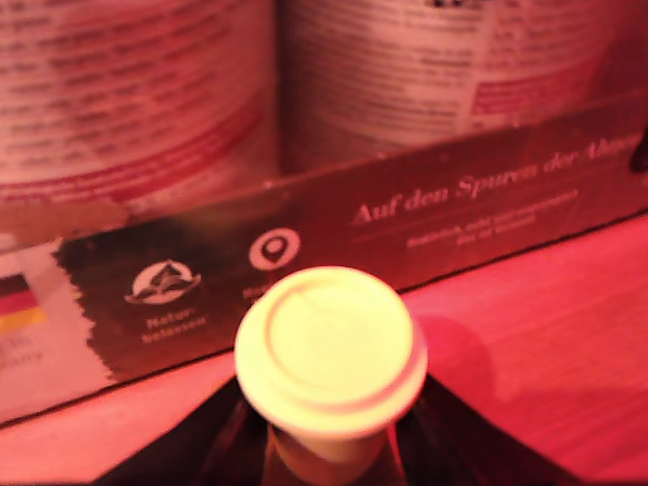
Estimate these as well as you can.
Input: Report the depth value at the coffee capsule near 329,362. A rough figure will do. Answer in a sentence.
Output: The coffee capsule near 329,362 lies at roughly 0.09 meters from the camera.
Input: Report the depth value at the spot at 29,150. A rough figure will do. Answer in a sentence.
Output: The spot at 29,150 lies at roughly 0.10 meters from the camera.
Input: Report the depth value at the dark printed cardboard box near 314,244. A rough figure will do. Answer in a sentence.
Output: The dark printed cardboard box near 314,244 lies at roughly 0.14 meters from the camera.
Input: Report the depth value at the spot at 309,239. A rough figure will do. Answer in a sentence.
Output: The spot at 309,239 lies at roughly 0.14 meters from the camera.
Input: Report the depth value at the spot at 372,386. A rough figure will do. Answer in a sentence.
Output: The spot at 372,386 lies at roughly 0.09 meters from the camera.
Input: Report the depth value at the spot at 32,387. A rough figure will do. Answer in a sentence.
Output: The spot at 32,387 lies at roughly 0.13 meters from the camera.
